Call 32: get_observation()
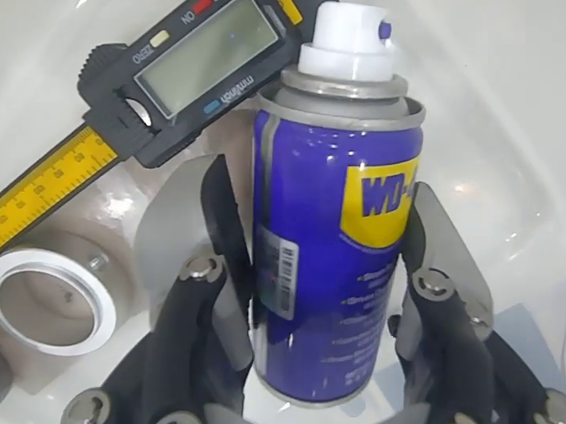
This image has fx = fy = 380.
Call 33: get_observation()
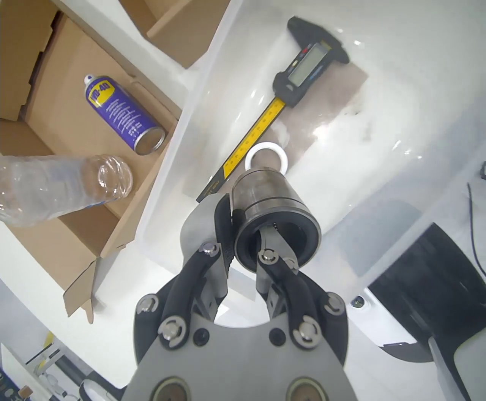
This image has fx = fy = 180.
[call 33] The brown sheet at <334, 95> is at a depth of 189 mm.
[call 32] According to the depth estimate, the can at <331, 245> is 99 mm from the camera.
